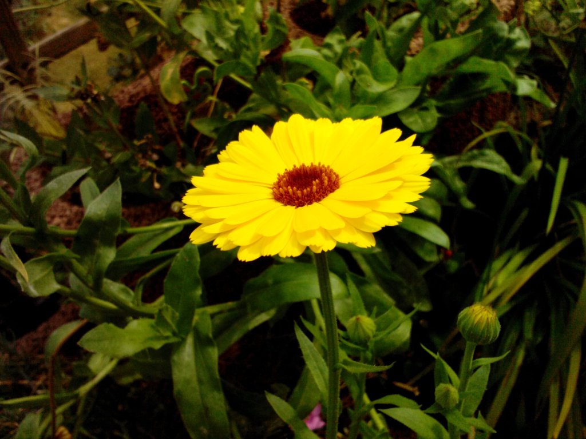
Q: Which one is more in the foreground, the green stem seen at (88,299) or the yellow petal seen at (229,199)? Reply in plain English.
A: Between the green stem seen at (88,299) and the yellow petal seen at (229,199), the lens is nearest to the yellow petal.
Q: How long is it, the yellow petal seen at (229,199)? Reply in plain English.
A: The object referred to as the yellow petal seen at (229,199) is roughly 2.3 cm long.
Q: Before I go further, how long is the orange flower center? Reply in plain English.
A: Along its longest axis, the orange flower center measures 1.9 cm.
